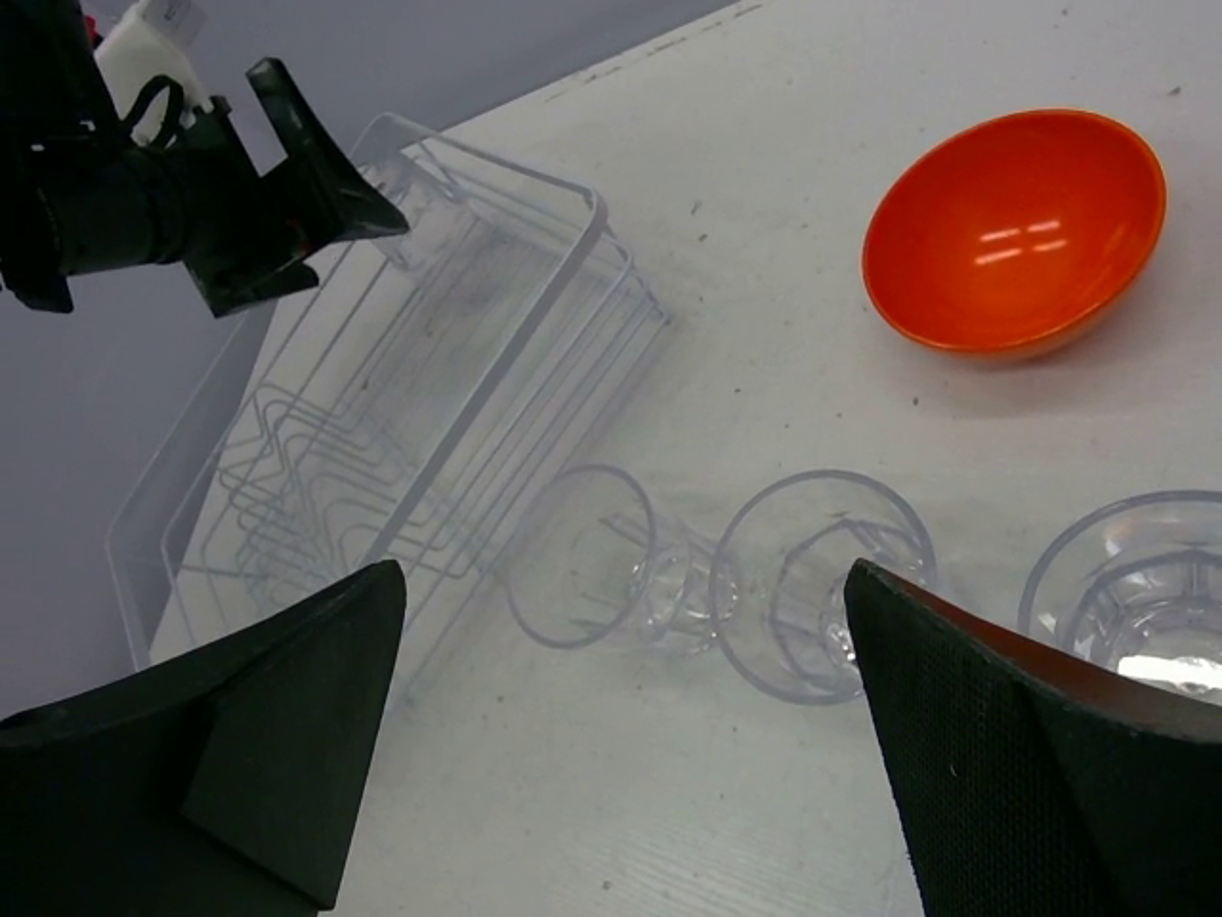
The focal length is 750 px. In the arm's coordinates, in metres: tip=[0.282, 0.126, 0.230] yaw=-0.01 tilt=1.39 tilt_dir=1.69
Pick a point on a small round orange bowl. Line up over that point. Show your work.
Small round orange bowl: at (1016, 230)
Going straight down, the gripper lands at: (932, 708)
Error right in the image ≈ 0.080 m
Error up in the image ≈ 0.189 m
Image right, in the arm's axes = (cos(yaw), sin(yaw)) = (cos(-0.01), sin(-0.01)) = (1.000, -0.010)
Image up, in the arm's axes = (-sin(yaw), cos(yaw)) = (0.010, 1.000)
Move = error right * image right + error up * image up = 0.080 * (1.000, -0.010) + 0.189 * (0.010, 1.000) = (0.082, 0.188) m
Goal = tip + move = (0.282, 0.126) + (0.082, 0.188) = (0.364, 0.314) m
Distance to move = sqrt(0.082^2 + 0.188^2) = 0.205 m
Already lined up (within 0.02 m)? 0.205 >= 0.02, so no
